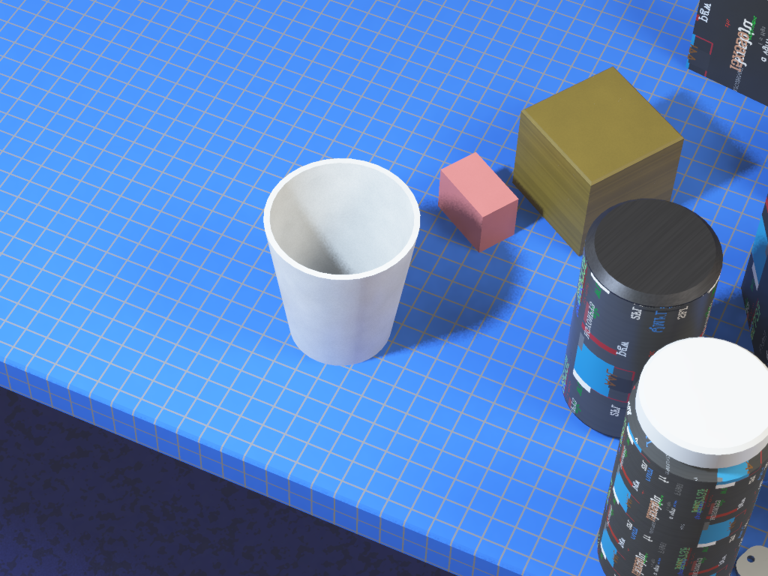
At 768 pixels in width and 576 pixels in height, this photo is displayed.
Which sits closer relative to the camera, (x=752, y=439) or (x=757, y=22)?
(x=752, y=439)

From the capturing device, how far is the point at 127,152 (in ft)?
3.649

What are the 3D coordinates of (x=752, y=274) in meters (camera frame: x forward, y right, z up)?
(1.036, 0.197, 0.007)

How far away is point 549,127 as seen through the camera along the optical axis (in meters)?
1.047

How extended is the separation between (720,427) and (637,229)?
0.132 m

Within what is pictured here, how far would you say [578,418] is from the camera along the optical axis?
1005 millimetres

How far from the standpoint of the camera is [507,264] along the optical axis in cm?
107.0

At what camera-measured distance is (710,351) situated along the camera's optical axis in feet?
2.819

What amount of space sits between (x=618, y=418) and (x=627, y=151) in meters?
0.150

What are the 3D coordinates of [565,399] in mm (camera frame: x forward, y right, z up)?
(1010, 95, -58)

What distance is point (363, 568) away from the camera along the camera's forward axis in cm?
187.0

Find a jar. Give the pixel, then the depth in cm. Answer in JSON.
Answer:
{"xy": [687, 463], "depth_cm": 83.8}

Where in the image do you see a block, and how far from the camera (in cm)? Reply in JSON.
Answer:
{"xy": [478, 202], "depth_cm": 105.6}

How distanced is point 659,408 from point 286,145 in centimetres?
35.5

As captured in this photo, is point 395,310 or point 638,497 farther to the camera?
point 395,310

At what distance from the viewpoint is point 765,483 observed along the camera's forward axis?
38.93 inches

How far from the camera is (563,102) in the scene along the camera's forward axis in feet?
3.473

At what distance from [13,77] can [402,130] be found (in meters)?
0.232

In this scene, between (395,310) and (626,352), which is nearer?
(626,352)
